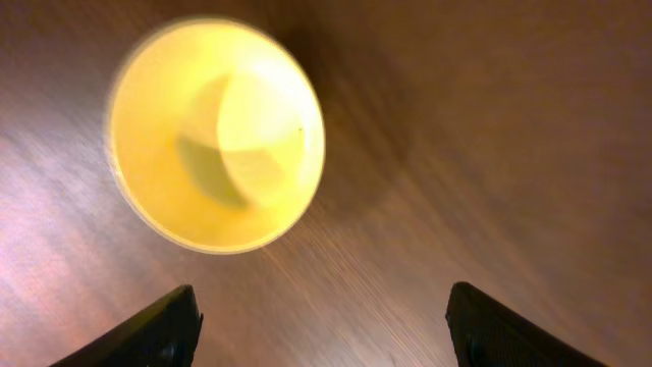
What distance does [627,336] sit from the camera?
0.21 meters

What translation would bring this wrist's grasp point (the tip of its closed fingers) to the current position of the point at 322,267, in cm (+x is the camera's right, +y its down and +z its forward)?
(-0.2, 2.4, 13.3)

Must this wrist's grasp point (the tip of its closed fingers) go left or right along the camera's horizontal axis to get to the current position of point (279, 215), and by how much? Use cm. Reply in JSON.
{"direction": "left", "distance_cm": 2.7}

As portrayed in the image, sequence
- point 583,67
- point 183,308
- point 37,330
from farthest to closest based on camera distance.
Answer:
point 37,330 → point 583,67 → point 183,308

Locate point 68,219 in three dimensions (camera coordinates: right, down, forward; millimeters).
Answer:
(-198, 27, 251)

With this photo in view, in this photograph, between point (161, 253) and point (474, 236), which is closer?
point (474, 236)

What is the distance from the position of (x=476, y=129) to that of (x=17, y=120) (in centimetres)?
32.5

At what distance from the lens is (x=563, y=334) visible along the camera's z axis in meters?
0.21

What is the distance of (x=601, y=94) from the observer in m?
0.19

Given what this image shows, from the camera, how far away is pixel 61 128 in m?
0.24

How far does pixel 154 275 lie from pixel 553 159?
284mm

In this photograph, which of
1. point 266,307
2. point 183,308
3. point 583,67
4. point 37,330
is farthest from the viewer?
point 37,330

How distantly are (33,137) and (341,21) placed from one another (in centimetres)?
24.2

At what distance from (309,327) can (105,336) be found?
0.19 metres

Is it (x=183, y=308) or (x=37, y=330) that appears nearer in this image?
(x=183, y=308)

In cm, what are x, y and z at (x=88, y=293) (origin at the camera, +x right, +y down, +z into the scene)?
(-18.9, 8.6, 25.9)

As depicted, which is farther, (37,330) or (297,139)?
(37,330)

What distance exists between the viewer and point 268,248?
0.23 meters

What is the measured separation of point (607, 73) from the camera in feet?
0.61

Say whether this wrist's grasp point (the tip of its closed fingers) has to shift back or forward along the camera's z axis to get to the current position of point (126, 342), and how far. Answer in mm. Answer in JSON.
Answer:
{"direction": "back", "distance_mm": 32}

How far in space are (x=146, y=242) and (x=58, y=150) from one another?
0.09 meters

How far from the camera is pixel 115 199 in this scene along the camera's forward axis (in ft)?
0.80

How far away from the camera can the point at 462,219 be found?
8.27 inches

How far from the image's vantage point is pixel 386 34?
20.0 centimetres

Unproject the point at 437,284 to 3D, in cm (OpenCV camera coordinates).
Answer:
(7.3, 6.7, 21.9)

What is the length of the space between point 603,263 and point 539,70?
4.91 inches

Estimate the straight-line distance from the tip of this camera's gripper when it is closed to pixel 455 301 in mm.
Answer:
37
